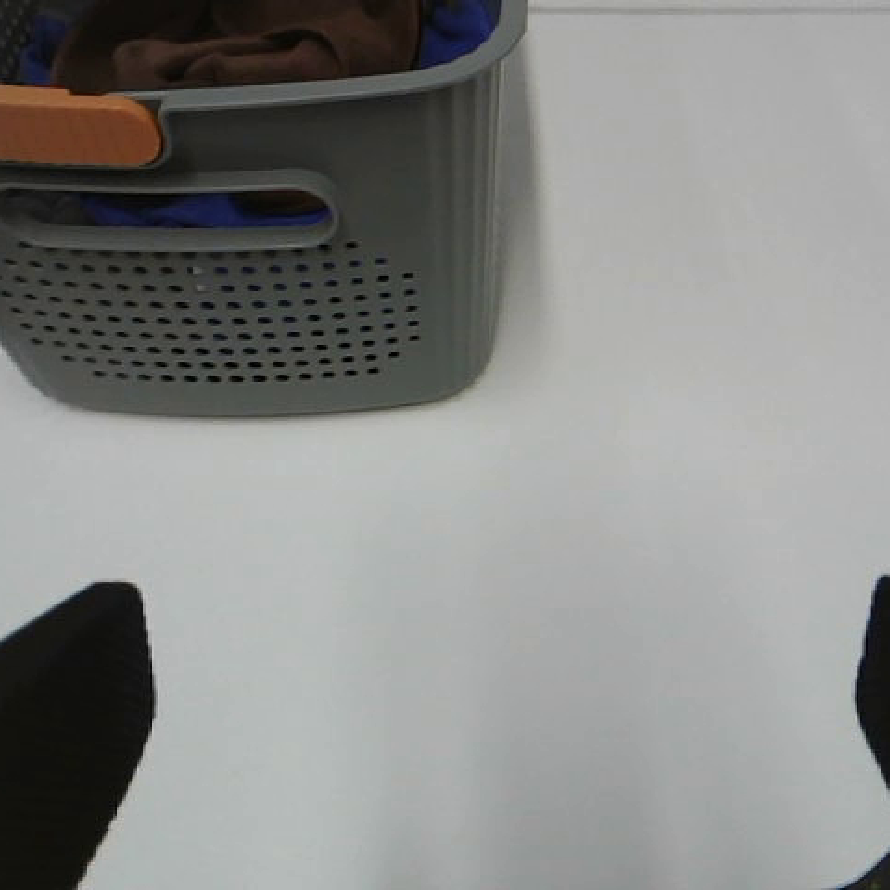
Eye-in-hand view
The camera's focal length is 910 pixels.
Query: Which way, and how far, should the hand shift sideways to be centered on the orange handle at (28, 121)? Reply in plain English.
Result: From here, 146 mm to the left.
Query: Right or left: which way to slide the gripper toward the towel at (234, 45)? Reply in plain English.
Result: Left, no doubt.
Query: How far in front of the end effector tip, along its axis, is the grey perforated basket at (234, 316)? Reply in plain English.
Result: Close to 272 mm.
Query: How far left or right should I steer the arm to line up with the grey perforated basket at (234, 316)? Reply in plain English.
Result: Should be 110 mm to the left.
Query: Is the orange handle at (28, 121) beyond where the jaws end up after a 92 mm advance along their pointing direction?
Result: Yes.
